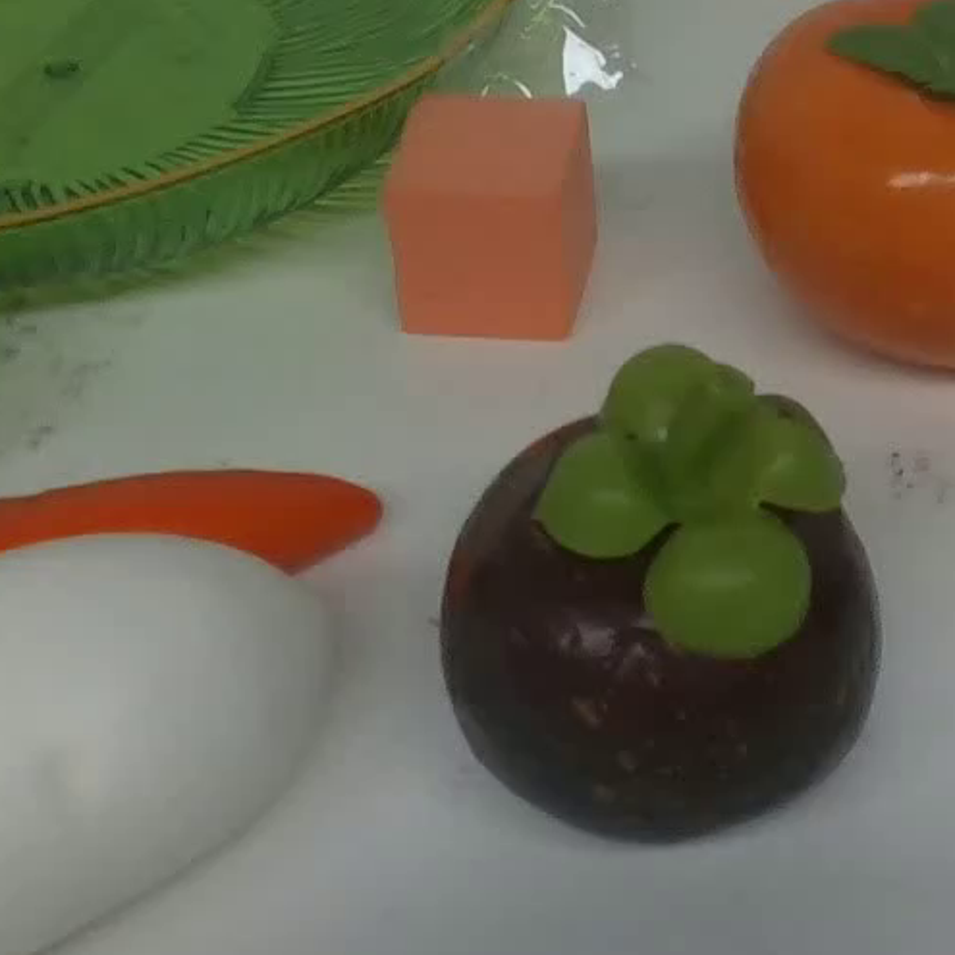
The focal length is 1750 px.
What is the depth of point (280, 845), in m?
0.260
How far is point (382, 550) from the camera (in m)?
0.304
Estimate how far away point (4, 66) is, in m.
0.430
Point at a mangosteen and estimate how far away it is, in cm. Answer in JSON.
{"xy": [656, 618], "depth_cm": 22.4}
